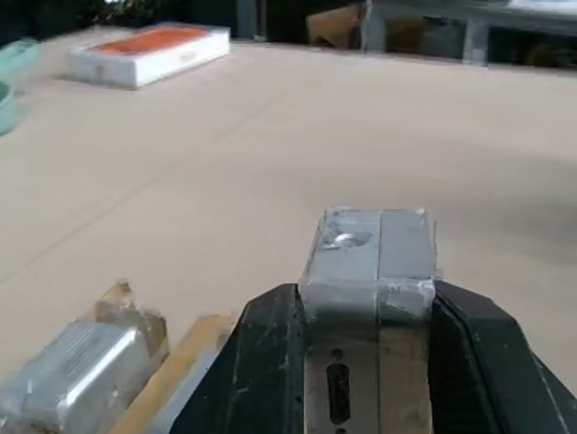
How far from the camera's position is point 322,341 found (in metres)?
0.095

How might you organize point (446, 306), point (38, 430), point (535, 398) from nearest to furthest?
point (535, 398) < point (446, 306) < point (38, 430)

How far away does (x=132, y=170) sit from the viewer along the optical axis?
0.402m

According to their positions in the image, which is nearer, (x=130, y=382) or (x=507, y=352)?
(x=507, y=352)

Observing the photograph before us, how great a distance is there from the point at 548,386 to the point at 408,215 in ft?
0.175

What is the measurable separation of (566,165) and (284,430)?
1.285 feet

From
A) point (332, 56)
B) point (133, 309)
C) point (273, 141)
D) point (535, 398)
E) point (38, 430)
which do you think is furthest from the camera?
point (332, 56)

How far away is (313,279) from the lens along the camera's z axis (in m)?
0.095

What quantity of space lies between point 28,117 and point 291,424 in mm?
513

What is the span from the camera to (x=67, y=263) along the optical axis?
0.985 feet

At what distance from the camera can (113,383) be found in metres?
0.163

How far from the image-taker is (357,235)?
0.108 m

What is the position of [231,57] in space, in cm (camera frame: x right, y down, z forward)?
(-6.7, -18.8, 69.7)

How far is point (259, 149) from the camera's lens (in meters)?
0.429

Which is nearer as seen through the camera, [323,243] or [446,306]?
[446,306]

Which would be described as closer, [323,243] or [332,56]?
[323,243]

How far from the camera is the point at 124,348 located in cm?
17.3

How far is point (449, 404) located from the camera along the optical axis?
0.078 meters

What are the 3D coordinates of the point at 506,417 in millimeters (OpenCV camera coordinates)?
(24, 22, 62)

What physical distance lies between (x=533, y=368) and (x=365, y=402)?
0.122ft

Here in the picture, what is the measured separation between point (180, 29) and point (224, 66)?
97 mm

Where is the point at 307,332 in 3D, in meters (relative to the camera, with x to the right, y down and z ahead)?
(0.003, 0.019, 0.094)

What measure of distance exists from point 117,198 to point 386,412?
0.297 metres
